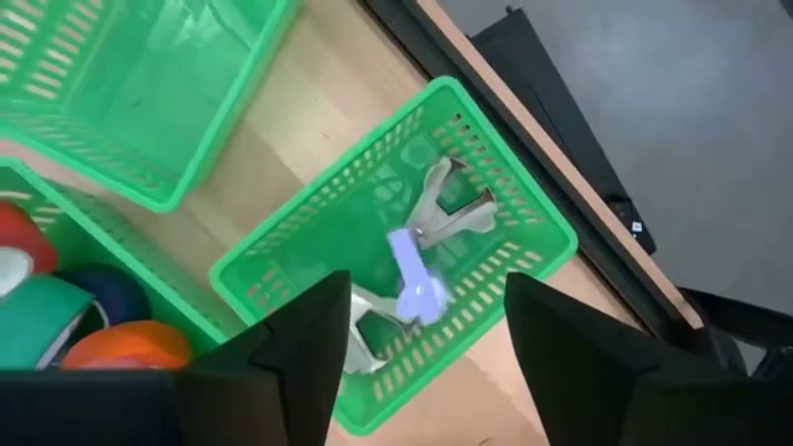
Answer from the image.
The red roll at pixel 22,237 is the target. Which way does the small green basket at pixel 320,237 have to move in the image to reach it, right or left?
left
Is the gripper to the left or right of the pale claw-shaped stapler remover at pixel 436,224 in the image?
left
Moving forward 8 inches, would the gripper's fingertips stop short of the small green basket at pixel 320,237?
No.
